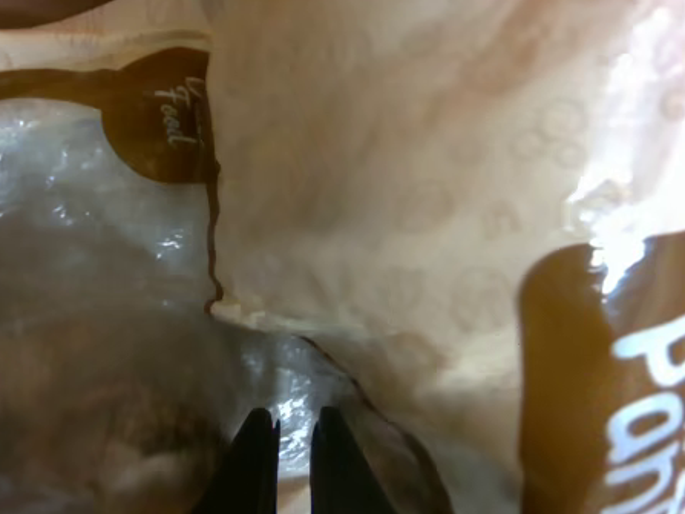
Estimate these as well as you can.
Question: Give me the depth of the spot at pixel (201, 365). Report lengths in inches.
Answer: approx. 3.9 in

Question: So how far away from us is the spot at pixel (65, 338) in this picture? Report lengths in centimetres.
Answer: approx. 9.6 cm

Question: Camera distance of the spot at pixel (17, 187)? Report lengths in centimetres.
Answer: approx. 8.9 cm

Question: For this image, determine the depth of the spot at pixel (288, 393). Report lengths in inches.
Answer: approx. 3.9 in

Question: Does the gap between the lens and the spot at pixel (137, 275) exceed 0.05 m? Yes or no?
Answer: yes

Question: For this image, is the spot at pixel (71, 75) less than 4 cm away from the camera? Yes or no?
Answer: no

